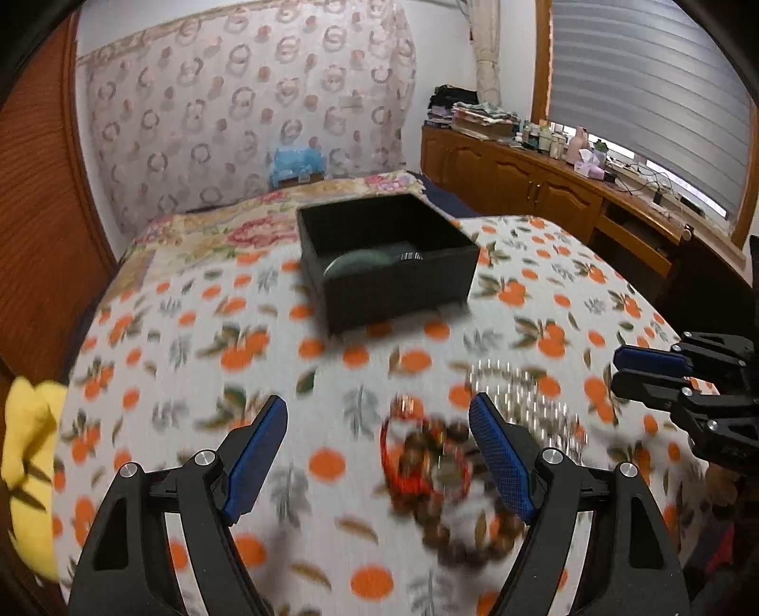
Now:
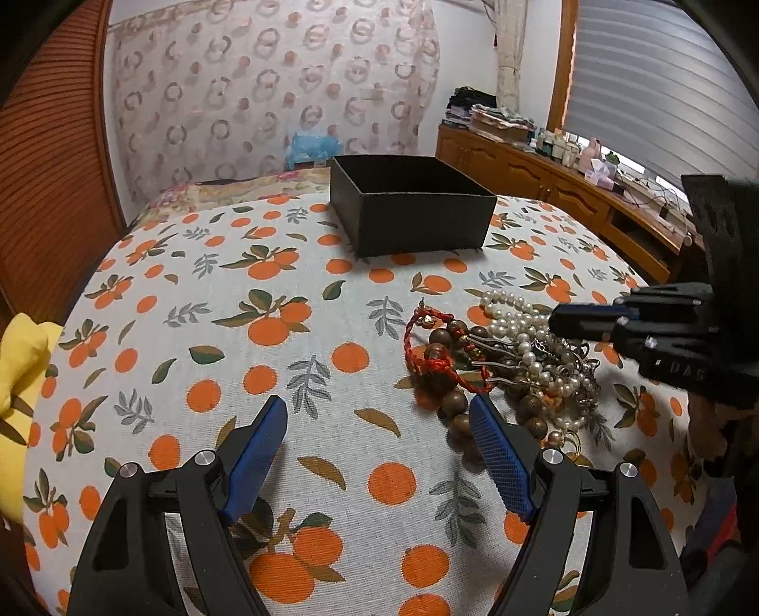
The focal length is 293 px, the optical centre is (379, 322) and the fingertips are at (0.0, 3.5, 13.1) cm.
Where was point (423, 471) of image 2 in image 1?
[400, 570]
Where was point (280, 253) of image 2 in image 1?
[251, 334]
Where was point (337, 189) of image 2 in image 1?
[306, 246]
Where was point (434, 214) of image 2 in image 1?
[408, 281]
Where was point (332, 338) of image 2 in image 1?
[308, 442]
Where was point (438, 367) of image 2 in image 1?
[411, 490]
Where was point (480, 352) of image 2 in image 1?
[459, 451]
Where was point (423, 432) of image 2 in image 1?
[399, 537]
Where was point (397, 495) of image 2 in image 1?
[377, 591]
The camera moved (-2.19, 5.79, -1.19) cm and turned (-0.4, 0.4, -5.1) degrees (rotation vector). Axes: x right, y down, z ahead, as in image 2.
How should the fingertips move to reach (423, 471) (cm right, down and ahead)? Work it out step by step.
Same point in image 1: (400, 570)
Lens distortion: too large to triangulate
Depth ≈ 12.2 cm
Right of the camera ≈ 2.1 cm
Down from the camera ≈ 6.9 cm
From the fingertips = (right, down, depth) − fingertips = (2.1, 6.9, 12.2) − (0.0, 3.5, 13.1) = (2.1, 3.4, -0.9) cm
Between the fingers? no
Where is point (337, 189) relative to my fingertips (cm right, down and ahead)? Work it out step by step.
Same point in image 1: (306, 246)
Lens distortion: too large to triangulate
Depth ≈ 26.7 cm
Right of the camera ≈ -4.1 cm
Down from the camera ≈ -13.3 cm
From the fingertips = (right, down, depth) − fingertips = (-4.1, -13.3, 26.7) − (0.0, 3.5, 13.1) = (-4.1, -16.8, 13.6) cm
Between the fingers? no
